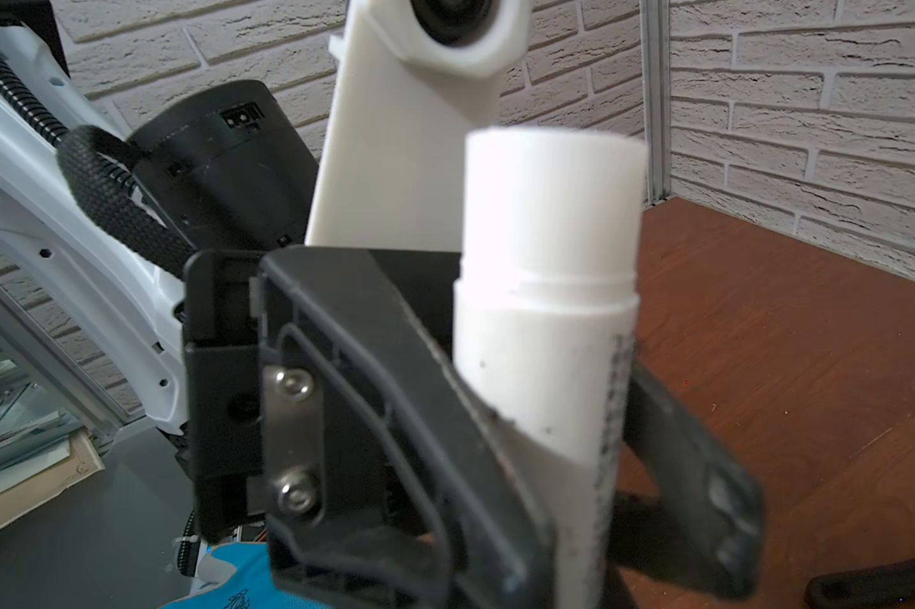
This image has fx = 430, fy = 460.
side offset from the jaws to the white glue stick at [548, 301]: 4 mm right
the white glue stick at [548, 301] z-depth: 49 mm
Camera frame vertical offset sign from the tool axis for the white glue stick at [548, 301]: up
